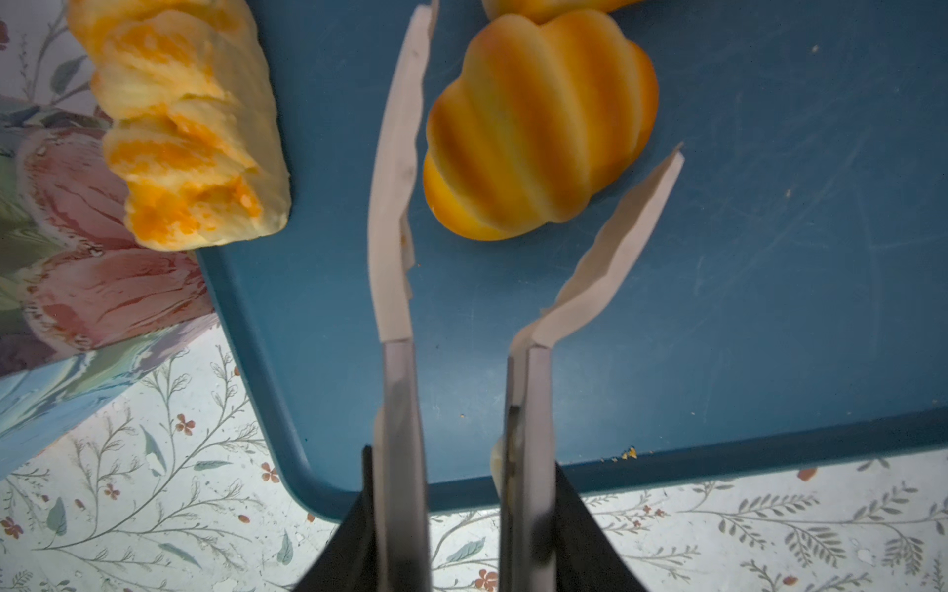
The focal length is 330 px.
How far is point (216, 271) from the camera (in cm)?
17.3
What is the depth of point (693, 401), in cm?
15.7
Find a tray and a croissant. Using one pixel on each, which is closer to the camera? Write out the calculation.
Tray: at (762, 352), depth ≈ 14.9 cm
Croissant: at (541, 122), depth ≈ 9.9 cm
Comparison: 9.9 < 14.9
Closer: croissant
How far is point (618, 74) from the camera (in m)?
0.101
